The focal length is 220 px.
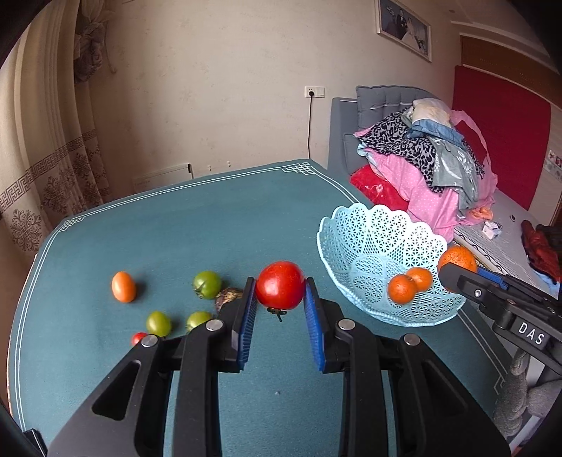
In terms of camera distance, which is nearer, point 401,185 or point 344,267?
point 344,267

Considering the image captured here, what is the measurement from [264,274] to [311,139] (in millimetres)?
1693

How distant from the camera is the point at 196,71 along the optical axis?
992mm

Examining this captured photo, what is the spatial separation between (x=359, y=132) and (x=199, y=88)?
120.1cm

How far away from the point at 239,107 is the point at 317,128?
2.145ft

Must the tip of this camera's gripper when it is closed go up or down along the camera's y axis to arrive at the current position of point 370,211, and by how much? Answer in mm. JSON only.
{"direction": "up", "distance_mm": 66}

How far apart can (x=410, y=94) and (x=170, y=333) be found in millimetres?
2368

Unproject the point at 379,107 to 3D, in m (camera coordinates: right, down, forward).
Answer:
(0.795, -0.974, 1.380)

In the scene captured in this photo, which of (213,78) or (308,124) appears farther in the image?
(308,124)

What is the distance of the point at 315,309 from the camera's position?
0.300 ft

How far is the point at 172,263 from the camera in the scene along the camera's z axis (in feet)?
0.970

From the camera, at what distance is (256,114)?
1324 mm

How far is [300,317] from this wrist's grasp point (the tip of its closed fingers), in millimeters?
127

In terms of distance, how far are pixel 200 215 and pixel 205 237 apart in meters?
0.069

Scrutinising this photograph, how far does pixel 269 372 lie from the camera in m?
0.185

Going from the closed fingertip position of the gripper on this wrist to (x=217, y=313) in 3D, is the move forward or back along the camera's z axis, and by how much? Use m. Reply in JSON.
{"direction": "forward", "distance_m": 0.105}

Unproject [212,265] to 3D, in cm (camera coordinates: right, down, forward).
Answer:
(-9.5, 4.9, 29.7)

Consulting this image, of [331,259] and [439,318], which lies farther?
[331,259]

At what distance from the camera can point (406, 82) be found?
160.7 cm

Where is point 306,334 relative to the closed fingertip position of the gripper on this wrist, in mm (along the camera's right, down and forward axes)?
(31, 79, 89)

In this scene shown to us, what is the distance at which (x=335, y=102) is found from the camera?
56.81 inches

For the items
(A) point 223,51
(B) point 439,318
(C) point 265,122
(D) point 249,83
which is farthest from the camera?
(C) point 265,122

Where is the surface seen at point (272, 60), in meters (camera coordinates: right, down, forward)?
(-0.041, -1.151, 1.128)

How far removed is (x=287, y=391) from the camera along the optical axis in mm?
169

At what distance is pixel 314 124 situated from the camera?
5.081 feet

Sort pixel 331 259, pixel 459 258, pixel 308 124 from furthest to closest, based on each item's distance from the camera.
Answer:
pixel 308 124 → pixel 331 259 → pixel 459 258

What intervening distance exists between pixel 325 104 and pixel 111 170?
5.383 feet
